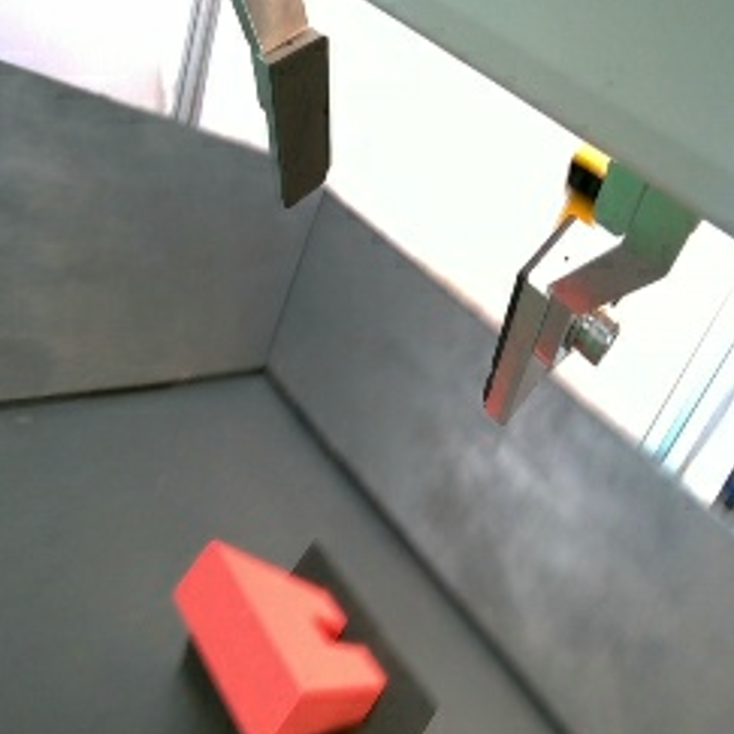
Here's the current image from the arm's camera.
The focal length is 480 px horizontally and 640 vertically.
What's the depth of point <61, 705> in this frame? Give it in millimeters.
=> About 243 mm from the camera.
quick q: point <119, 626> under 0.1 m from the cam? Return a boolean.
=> False
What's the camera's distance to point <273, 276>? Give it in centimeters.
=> Roughly 57.9 cm from the viewpoint.
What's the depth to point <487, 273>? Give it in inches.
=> The camera is 24.6 in from point <487, 273>.
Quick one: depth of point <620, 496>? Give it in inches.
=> Looks like 17.3 in.
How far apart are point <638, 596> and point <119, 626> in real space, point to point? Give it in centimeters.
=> About 40.4 cm, straight-line.
